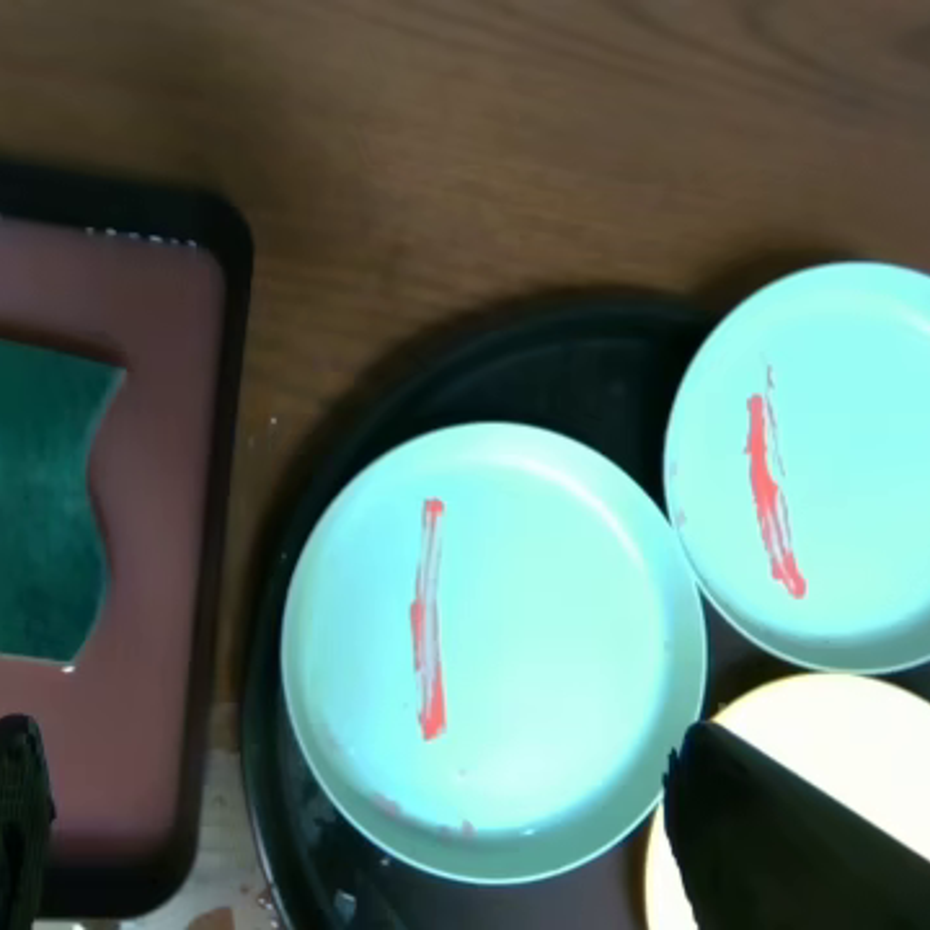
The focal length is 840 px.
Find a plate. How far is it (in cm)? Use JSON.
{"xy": [494, 636], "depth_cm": 36.3}
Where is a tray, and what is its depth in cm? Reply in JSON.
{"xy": [574, 370], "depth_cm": 39.0}
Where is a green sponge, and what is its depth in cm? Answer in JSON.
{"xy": [6, 603], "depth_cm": 29.9}
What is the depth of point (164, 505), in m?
0.345
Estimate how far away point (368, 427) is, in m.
0.354
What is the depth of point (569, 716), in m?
0.364
